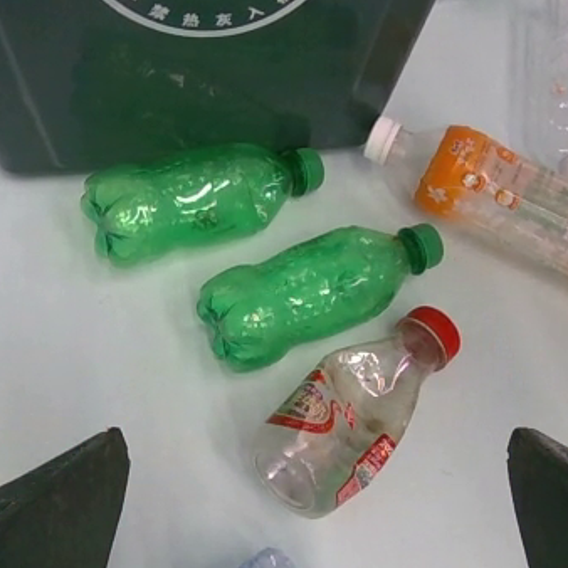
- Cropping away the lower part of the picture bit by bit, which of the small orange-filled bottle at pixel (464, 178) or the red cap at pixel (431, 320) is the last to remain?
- the small orange-filled bottle
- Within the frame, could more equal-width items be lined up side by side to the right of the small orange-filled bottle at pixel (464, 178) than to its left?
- no
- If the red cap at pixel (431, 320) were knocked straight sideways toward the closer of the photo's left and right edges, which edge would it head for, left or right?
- right
